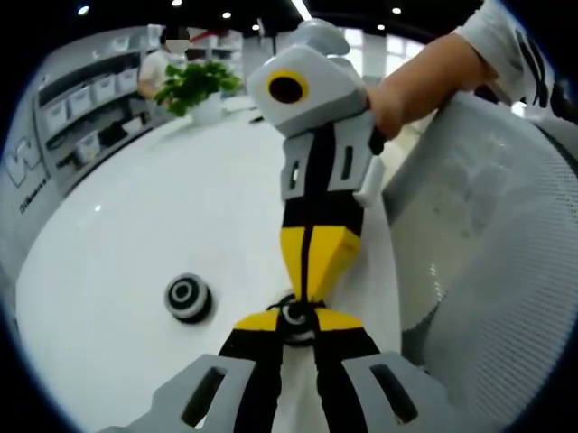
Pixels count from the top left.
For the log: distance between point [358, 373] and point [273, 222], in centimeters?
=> 18.4 cm
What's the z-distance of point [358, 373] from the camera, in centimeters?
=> 4.6 cm
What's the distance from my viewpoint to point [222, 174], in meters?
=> 0.311 m
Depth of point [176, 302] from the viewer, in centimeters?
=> 12.5 cm
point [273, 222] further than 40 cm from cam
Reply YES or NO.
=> NO
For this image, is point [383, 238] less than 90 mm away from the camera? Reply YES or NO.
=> NO
